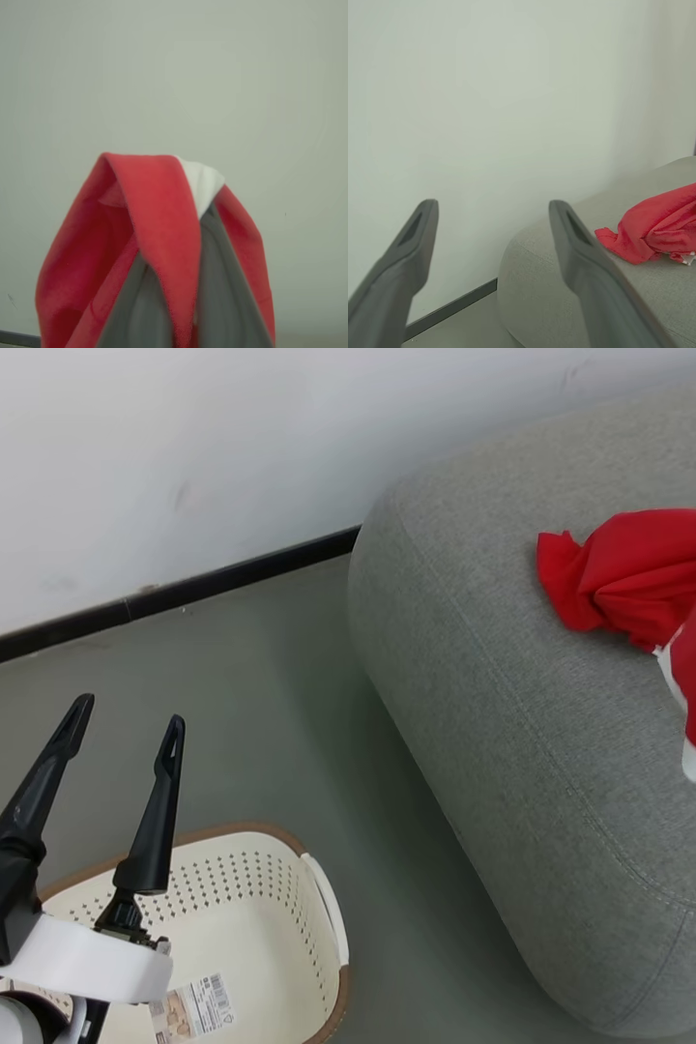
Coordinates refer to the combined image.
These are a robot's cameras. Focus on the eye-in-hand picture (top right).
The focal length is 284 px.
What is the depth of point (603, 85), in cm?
113.0
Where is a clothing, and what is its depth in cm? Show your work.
Pixel: (674, 222)
Endpoints: (657, 195), (679, 262)
Size in the image = √((679 − 657)² + (262 − 195)²) = 71 px
Real size ≈ 11.3 cm
Distance = focal length × real size / size in the image = 284 × 11.3 / 71 = 45.2 cm
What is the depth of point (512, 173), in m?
0.94
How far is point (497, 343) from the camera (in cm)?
77.3
